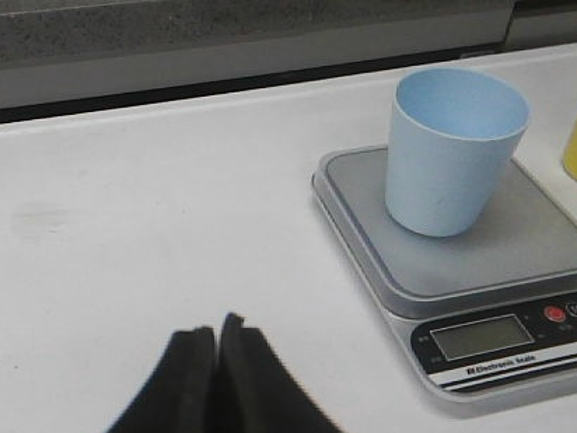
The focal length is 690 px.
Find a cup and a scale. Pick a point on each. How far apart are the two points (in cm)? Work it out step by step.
Cup: at (458, 119), depth: about 42.8 cm
Scale: at (504, 313), depth: about 40.7 cm
Offset across the image: about 11.8 cm
Depth offset = 42.8 - 40.7 = 2.1 cm
Straight-line distance = sqrt(offset across the image^2 + depth offset^2) = sqrt(11.8^2 + 2.1^2) = 12.0 cm
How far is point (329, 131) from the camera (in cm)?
58.2
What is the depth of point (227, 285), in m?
0.45
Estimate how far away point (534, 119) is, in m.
0.60
